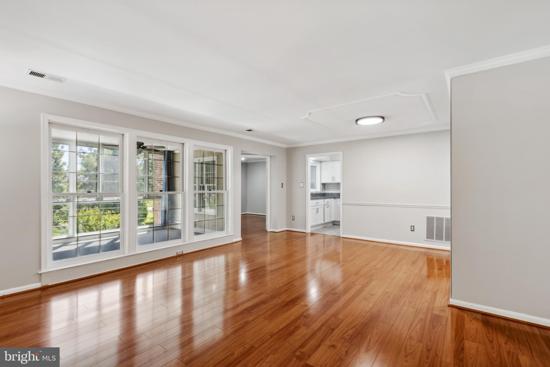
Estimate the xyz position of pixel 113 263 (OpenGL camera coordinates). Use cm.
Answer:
(-255, -126, -384)

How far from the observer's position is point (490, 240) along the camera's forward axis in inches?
100

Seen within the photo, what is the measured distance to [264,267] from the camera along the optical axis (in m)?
4.04

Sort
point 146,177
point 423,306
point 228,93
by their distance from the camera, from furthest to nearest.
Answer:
1. point 146,177
2. point 228,93
3. point 423,306

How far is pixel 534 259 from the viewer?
2.35 meters

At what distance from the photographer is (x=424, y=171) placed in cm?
543

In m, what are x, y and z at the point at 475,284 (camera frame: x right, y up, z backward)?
(2.15, -1.09, -2.62)

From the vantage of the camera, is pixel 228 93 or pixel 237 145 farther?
pixel 237 145

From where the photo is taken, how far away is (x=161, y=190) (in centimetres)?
462

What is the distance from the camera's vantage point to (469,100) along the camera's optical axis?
2.68m

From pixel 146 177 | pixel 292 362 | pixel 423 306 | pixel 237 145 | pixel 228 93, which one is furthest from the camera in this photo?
pixel 237 145

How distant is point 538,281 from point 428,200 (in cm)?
323

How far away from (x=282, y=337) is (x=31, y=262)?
336 cm

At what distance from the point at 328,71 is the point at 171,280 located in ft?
11.3

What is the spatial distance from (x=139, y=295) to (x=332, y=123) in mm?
4368

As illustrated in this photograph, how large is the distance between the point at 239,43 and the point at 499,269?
342 cm

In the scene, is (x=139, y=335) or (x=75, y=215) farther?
(x=75, y=215)

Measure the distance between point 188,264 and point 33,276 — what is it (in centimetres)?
195

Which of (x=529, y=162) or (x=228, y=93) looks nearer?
(x=529, y=162)

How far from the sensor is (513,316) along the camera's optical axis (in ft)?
7.95

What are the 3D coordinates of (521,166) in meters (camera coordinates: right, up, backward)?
(2.44, 0.17, -2.42)

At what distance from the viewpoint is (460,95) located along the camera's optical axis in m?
2.73

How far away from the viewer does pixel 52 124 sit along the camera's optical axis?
337cm
